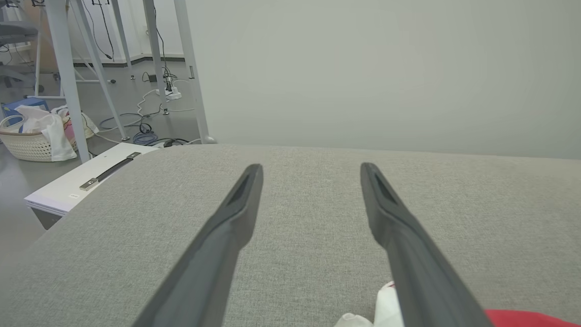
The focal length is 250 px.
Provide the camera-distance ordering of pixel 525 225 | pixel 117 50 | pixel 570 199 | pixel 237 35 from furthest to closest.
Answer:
pixel 117 50, pixel 237 35, pixel 570 199, pixel 525 225

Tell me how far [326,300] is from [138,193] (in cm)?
31.2

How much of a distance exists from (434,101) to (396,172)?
34.6 centimetres

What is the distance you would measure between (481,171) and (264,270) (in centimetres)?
40.3

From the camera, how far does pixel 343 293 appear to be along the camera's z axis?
0.787 ft

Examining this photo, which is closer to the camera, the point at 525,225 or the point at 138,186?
the point at 525,225

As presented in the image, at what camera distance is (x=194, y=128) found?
4.724ft

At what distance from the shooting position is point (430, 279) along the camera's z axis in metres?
0.06

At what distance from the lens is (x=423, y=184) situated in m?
0.37

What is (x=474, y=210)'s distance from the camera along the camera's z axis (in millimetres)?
322

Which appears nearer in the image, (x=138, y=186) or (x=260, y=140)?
(x=138, y=186)

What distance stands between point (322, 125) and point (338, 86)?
0.12 m

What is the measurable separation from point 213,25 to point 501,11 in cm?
65.9

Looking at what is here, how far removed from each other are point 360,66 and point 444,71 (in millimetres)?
207

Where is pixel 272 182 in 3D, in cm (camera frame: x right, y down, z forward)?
(-2.8, 2.9, 38.1)

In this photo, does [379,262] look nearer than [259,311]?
No

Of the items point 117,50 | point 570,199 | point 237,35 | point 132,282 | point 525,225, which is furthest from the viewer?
point 117,50

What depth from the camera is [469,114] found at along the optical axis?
2.051 ft

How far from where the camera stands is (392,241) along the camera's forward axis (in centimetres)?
7.5

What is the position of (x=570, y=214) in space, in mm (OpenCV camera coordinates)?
(395, 73, 315)

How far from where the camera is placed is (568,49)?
50.6 centimetres

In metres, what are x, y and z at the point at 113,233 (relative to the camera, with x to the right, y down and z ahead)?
(-0.219, 0.087, 0.311)

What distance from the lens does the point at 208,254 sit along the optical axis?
66 mm
